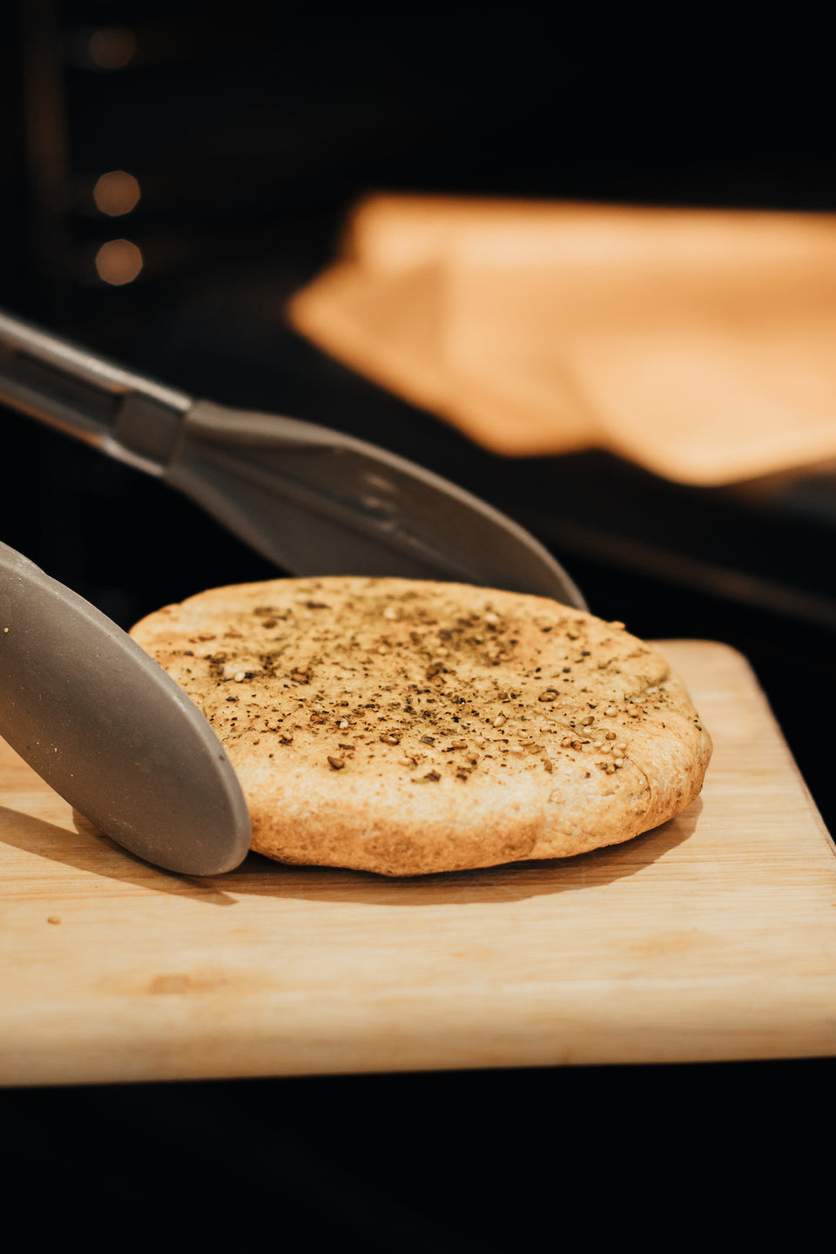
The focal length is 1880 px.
Which is closer to where the photo was taken from, the spot at x=264, y=502 or the flatbread located at x=433, y=723?
Answer:
The flatbread located at x=433, y=723
What's the distance to the spot at x=438, y=627 from the camera position? Use centimetres.
Answer:
51.1 centimetres
Please estimate how far the spot at x=552, y=879 lies from the flatbread located at x=433, y=723. Use centimetres.
Answer:
4.9 centimetres
What's the depth of the spot at x=300, y=862 in this frame? Use centimetres.
Answer:
44.1 centimetres
depth from camera for the spot at x=552, y=879
Use centimetres.
Answer:
44.7 centimetres
